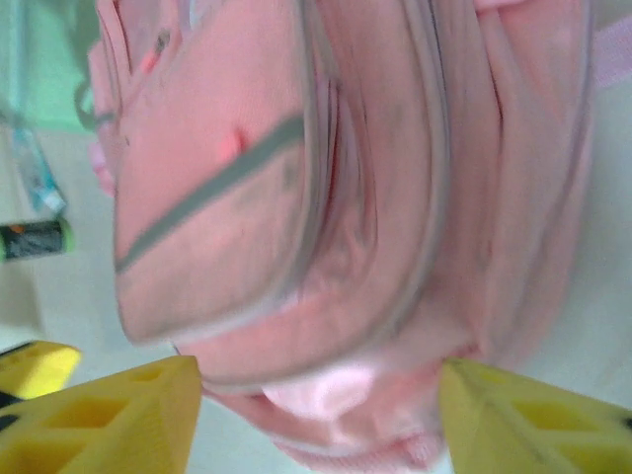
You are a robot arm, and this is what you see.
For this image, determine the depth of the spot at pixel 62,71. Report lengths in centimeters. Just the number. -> 40.6
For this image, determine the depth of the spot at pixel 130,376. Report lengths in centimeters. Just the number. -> 7.9
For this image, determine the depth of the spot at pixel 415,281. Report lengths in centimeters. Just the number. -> 15.0
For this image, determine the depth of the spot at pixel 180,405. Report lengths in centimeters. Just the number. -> 8.3
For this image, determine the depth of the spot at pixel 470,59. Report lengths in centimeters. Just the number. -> 16.4
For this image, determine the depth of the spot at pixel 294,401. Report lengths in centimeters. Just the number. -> 20.7
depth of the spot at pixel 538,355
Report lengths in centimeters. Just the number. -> 22.1
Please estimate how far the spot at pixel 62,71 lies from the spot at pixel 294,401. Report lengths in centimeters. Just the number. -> 41.7
